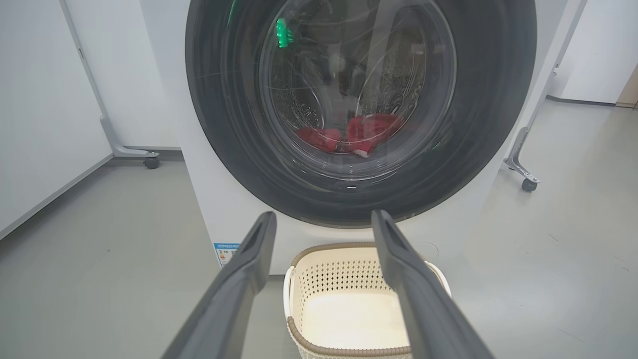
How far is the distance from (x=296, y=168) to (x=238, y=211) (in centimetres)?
14.9

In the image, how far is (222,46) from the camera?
0.303m

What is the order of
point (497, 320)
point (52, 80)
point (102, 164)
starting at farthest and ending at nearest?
point (102, 164) > point (52, 80) > point (497, 320)

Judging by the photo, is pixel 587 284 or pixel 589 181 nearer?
pixel 587 284

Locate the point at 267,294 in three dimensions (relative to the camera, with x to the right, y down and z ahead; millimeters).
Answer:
(-114, 255, 547)

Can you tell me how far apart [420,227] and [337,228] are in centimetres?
17.9

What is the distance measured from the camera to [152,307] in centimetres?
51.6

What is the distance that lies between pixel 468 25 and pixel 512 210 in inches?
31.36

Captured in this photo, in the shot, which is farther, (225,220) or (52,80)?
(52,80)

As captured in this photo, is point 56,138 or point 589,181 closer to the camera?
point 56,138

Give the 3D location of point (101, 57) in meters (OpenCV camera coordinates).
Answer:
(-0.775, -0.436, 0.830)

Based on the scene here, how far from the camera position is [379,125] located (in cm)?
46.6

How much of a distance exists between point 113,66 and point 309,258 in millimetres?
988

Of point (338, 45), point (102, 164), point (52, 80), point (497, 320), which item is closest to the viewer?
point (338, 45)

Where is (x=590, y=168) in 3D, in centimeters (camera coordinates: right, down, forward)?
(134.0, -5.4, 115.5)

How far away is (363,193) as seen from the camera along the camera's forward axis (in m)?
0.413

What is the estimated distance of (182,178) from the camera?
95.9 centimetres

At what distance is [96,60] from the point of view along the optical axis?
835 mm

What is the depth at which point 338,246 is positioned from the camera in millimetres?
509

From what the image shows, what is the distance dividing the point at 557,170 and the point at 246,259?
61.16 inches

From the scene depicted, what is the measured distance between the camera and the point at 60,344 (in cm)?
43.8

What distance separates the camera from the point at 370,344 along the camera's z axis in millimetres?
462

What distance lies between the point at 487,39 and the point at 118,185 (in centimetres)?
116.0
